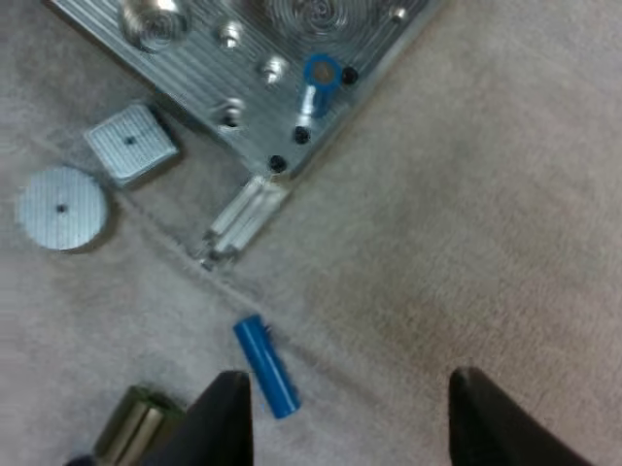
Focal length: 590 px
From this photo, how wide is the round disc?
49 mm
Estimate the blue cylinder located at (275, 383)'s real width, not how big it looks in the image.
17 mm
Find the depth of the blue cylinder located at (275, 383).
369 mm
